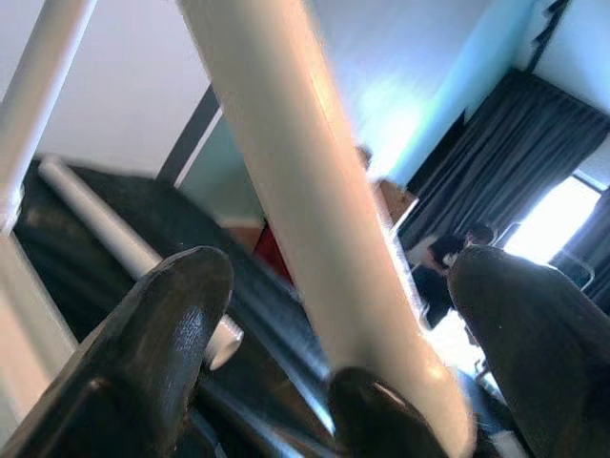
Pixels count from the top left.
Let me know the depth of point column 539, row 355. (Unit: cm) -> approx. 6.8 cm
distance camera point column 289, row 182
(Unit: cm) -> approx. 8.1 cm
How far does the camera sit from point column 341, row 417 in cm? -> approx. 7.3 cm
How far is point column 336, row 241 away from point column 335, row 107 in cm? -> approx. 3.0 cm
